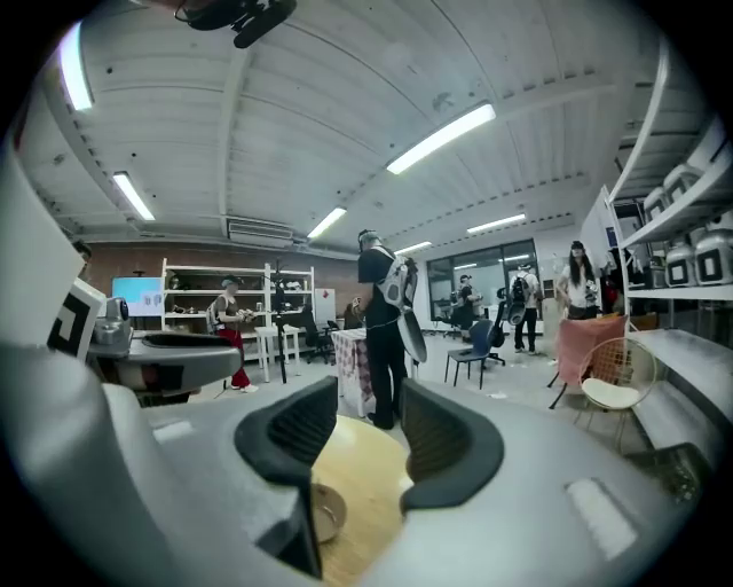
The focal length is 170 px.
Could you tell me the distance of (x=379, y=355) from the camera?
53.26 inches

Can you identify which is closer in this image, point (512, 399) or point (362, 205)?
point (512, 399)

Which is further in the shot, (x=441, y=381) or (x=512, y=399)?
(x=441, y=381)

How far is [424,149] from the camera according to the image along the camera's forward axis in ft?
4.287

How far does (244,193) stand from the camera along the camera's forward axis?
6.849 ft

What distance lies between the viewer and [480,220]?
10.950ft

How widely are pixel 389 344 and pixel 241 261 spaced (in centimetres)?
362.5

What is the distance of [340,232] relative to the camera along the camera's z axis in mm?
4038

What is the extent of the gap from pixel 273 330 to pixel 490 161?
4.087m

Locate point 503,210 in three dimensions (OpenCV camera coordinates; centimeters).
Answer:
(282.0, -170.4, 283.5)

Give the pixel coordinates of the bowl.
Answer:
[323, 514]

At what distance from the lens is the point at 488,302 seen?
14.867ft

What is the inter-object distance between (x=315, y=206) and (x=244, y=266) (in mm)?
2031

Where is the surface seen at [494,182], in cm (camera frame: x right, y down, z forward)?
(205.9, -178.5, 214.9)

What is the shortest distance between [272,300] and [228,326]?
160.4 cm

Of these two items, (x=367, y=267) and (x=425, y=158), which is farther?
(x=425, y=158)

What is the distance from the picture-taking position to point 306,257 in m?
4.349

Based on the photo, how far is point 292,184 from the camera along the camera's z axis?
84.63 inches
